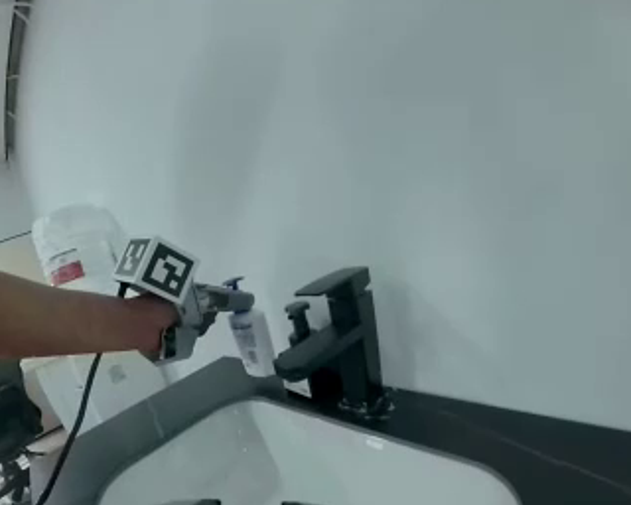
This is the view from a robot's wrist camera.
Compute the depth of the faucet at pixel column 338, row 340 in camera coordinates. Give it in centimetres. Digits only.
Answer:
31
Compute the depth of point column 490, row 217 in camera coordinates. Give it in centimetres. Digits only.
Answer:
31
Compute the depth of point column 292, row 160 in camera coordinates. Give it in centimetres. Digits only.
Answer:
45
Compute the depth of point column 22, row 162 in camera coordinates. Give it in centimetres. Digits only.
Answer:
189
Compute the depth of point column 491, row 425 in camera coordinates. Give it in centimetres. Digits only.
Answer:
29
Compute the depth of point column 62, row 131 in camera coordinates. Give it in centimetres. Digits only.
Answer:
104
